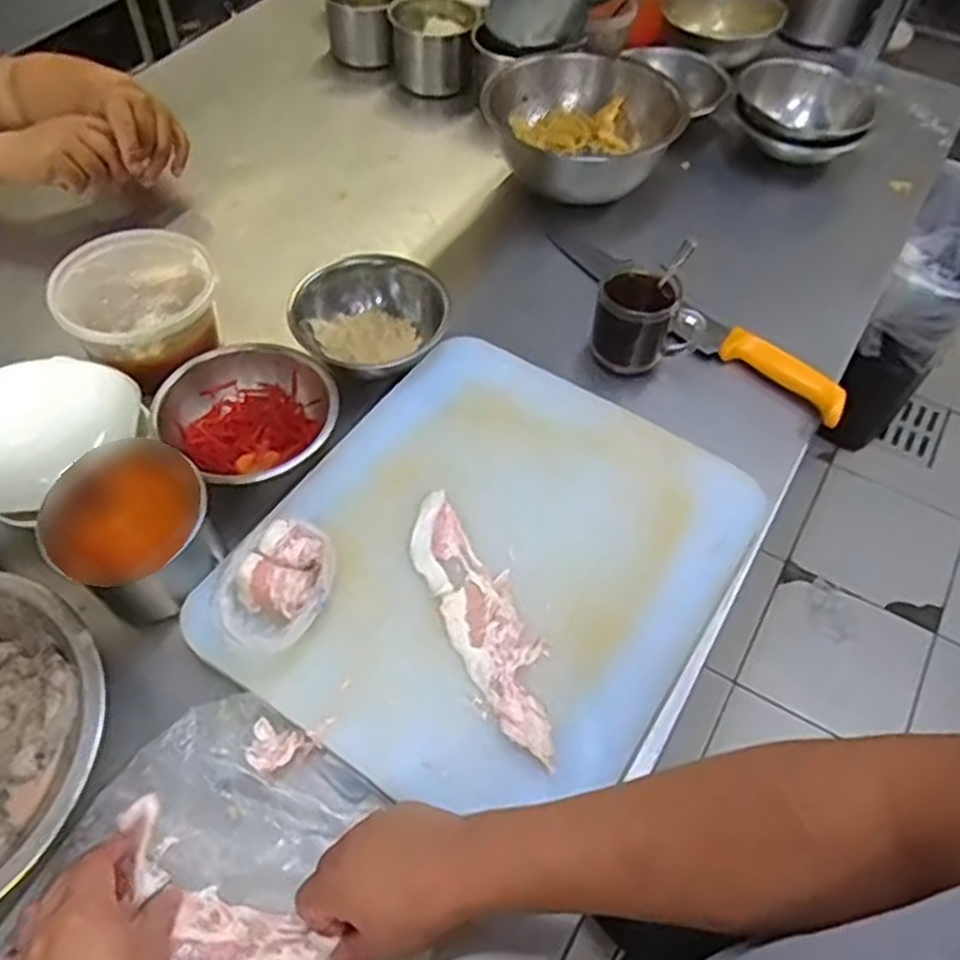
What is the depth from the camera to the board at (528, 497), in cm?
64.7
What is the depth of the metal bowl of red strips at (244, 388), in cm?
71.7
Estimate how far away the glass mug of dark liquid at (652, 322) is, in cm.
79.5
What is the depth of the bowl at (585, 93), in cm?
97.5
